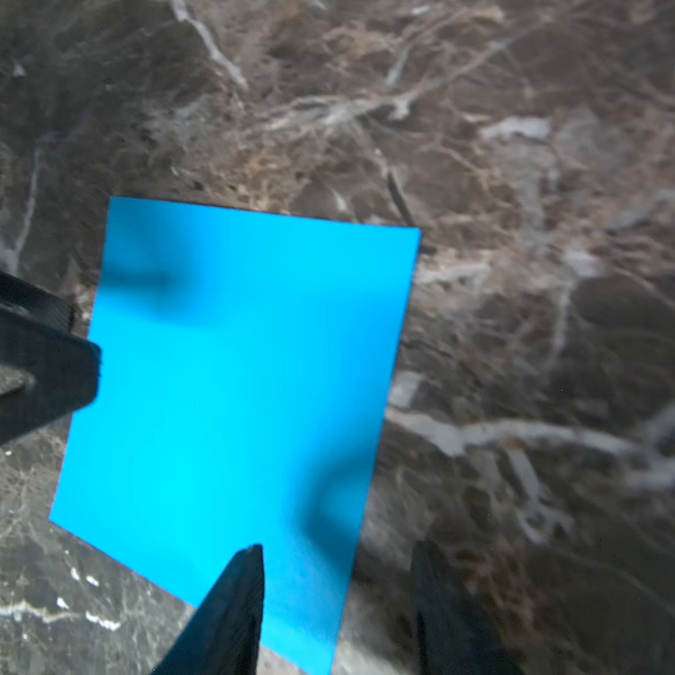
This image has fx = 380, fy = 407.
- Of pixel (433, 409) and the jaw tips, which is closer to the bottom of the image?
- the jaw tips
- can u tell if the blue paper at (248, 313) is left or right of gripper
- left
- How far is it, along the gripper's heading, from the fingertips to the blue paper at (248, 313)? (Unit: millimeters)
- 51 mm
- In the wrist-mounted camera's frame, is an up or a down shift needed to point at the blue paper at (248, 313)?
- up
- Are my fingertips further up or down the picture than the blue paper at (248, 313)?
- down
